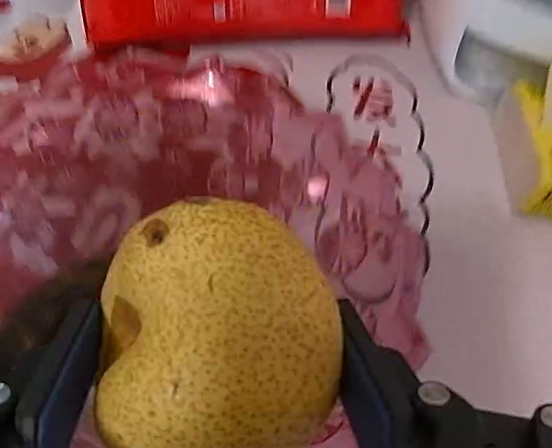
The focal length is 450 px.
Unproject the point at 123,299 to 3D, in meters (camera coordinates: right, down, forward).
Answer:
(-0.036, 0.019, 0.101)

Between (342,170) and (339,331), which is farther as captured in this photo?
(342,170)

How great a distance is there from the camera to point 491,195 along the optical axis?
0.303 m

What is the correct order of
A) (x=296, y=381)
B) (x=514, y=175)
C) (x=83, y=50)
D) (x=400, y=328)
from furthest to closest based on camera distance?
1. (x=83, y=50)
2. (x=514, y=175)
3. (x=400, y=328)
4. (x=296, y=381)

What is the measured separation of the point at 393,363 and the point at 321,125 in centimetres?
16.3

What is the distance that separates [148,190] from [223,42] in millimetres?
169

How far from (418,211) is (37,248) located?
25.0 cm

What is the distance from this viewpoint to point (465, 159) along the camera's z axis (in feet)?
1.046

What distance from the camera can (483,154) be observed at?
0.324 metres

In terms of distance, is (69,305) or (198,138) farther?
(198,138)

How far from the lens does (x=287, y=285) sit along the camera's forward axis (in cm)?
10.0

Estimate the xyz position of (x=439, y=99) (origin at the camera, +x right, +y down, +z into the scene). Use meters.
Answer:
(0.143, -0.103, 0.350)

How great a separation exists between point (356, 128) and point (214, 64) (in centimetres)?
12.7

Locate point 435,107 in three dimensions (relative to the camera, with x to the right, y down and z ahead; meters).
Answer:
(0.136, -0.094, 0.344)

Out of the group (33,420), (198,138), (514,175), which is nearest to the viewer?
(33,420)

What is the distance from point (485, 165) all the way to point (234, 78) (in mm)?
207

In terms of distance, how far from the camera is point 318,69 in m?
0.355

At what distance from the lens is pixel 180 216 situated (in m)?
0.105

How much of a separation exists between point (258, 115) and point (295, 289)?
16.8 centimetres

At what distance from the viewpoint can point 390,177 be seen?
0.698 feet

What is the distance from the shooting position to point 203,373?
3.39 inches

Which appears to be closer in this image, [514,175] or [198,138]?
[198,138]

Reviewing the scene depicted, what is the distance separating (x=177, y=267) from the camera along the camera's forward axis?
97 millimetres
